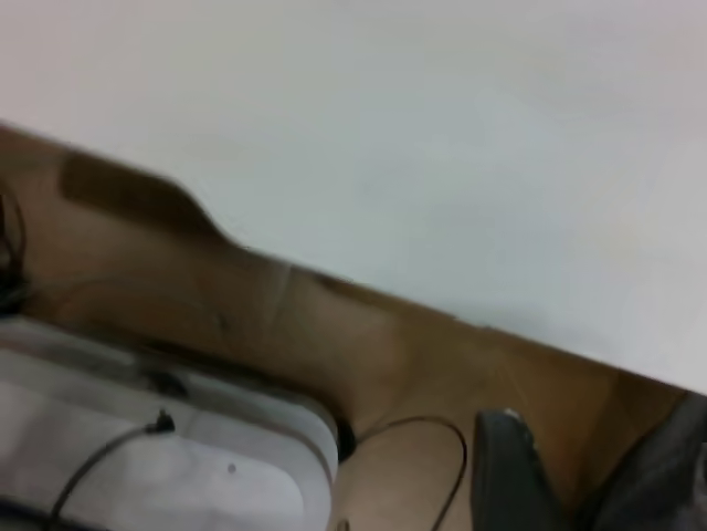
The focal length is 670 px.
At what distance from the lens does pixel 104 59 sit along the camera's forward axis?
1.345 ft

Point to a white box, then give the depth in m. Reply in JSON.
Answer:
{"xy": [166, 466], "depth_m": 0.745}

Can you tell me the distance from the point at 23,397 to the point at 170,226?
32.6 cm

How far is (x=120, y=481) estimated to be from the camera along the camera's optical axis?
74.4 centimetres

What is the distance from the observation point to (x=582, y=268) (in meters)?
0.410

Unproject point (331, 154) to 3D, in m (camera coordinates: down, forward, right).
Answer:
(-0.071, 0.410, -0.009)

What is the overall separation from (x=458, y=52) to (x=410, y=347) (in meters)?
0.683

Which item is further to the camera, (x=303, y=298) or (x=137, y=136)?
(x=303, y=298)

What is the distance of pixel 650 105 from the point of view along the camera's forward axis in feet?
1.329

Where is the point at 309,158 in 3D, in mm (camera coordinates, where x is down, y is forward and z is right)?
(-69, 410, -23)

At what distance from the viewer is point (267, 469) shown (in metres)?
0.743

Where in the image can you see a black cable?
(464, 453)

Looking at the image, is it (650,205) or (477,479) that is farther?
(650,205)

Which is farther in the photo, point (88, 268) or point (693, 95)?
point (88, 268)

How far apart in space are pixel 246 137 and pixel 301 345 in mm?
653

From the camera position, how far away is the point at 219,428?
0.790 m

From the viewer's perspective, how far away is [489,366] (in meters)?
1.043

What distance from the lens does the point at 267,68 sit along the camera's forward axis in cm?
40.8

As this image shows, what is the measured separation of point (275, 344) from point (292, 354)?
30 mm
